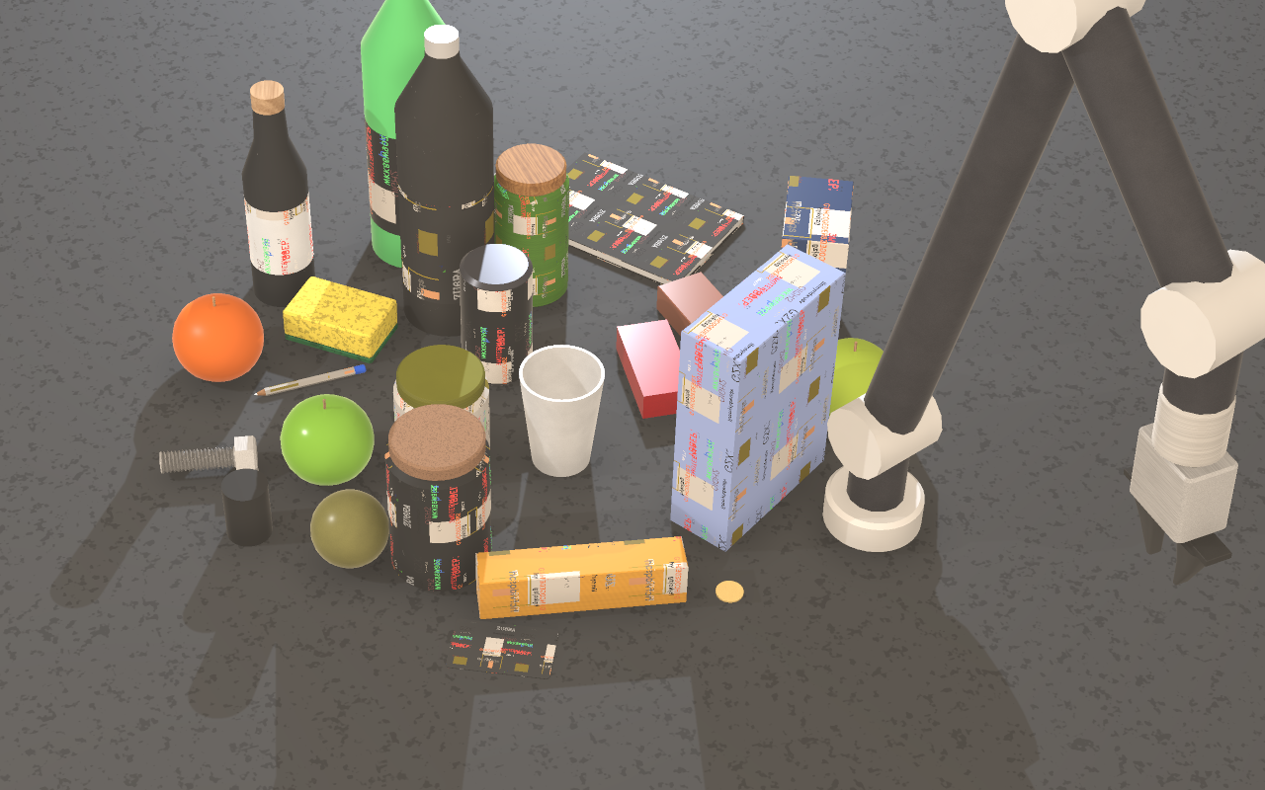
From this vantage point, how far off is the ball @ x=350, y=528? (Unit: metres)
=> Looks like 1.94 m.
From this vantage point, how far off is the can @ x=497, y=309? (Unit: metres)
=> Looks like 2.10 m.
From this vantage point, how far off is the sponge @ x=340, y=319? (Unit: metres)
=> Looks like 2.17 m.
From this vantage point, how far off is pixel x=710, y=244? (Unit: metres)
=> Looks like 2.31 m.
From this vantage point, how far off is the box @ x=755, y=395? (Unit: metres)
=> Looks like 1.92 m.
